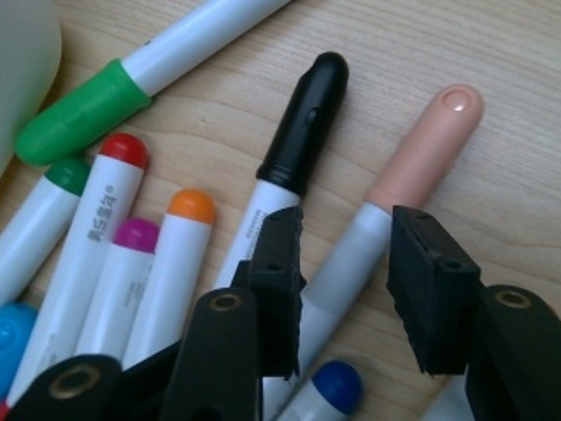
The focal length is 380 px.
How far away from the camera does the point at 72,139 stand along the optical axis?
133mm

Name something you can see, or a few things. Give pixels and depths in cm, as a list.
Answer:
- markers (293, 149): 11.6 cm
- peach-capped marker (398, 188): 11.2 cm

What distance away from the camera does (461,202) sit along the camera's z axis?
0.118 m

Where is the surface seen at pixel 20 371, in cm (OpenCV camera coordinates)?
(-7.9, 4.9, 12.2)

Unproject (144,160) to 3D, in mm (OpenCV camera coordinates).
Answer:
(-46, -17, 134)

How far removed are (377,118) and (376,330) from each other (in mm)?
70

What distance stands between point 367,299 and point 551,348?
0.068 meters

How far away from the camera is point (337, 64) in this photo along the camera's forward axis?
0.390 ft

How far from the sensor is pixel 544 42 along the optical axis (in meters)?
0.121

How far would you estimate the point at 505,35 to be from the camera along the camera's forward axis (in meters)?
0.123

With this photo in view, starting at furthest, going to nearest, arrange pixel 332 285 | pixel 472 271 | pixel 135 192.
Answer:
pixel 135 192
pixel 332 285
pixel 472 271

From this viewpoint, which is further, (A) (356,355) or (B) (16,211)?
(B) (16,211)

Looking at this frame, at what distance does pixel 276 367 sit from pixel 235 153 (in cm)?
8.0

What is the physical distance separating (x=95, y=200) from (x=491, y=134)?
0.130 m

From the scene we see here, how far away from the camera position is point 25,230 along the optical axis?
130 millimetres

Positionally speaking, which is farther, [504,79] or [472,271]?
[504,79]

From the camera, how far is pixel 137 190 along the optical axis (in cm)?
13.9

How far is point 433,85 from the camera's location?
0.125 meters
